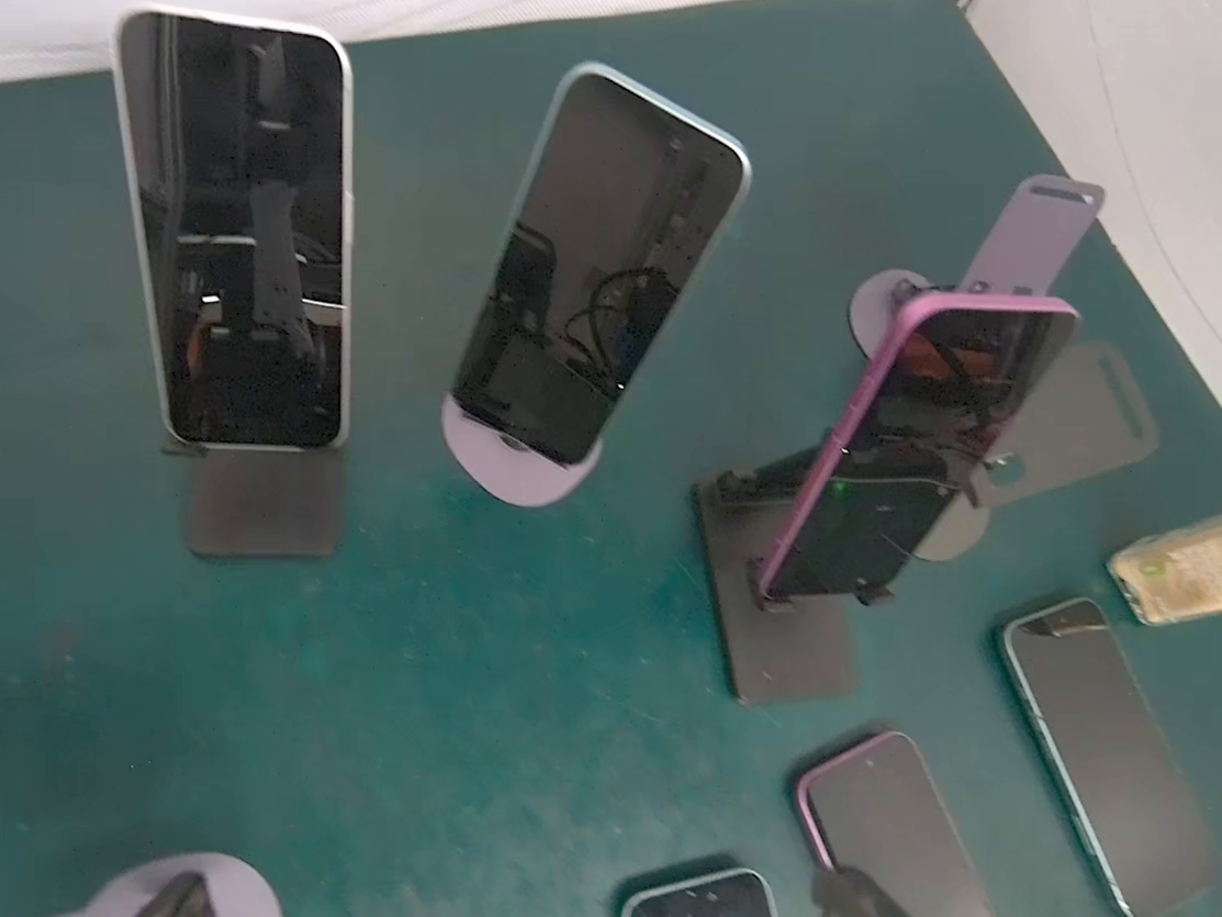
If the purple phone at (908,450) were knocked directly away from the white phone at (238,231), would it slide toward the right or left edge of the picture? Right
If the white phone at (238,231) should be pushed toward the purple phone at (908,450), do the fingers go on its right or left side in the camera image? Left
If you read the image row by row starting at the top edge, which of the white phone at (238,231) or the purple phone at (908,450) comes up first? The white phone
